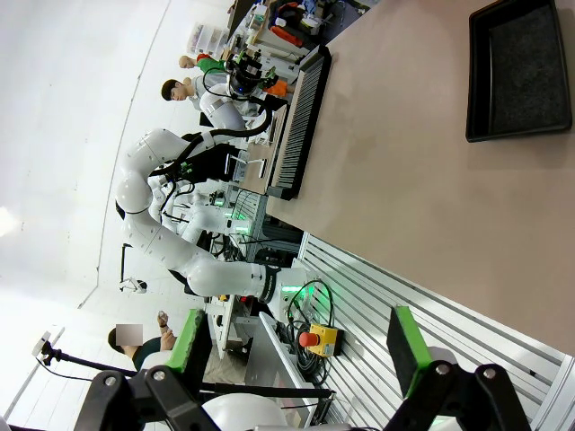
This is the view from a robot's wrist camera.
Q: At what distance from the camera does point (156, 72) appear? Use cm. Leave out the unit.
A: 460.8
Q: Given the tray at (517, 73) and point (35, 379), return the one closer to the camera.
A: tray at (517, 73)
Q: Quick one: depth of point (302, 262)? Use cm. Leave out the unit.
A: 115.2
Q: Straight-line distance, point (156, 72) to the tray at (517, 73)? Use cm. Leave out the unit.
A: 547.0
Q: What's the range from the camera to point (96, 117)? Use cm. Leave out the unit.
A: 440.7
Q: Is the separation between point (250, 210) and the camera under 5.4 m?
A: yes
